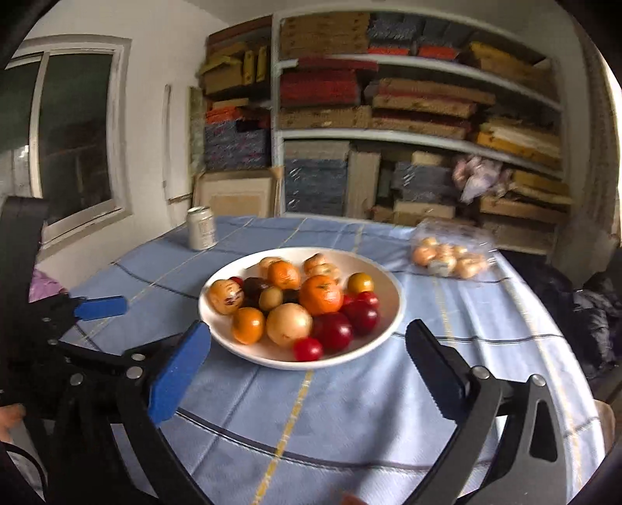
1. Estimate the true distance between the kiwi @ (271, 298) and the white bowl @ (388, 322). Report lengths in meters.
0.130
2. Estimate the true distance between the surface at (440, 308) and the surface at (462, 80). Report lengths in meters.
1.493
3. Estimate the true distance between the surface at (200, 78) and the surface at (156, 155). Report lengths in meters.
0.726
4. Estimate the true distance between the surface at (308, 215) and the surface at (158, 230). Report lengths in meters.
0.992
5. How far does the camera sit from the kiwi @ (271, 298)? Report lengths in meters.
0.253
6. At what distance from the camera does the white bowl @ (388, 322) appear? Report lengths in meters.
0.240
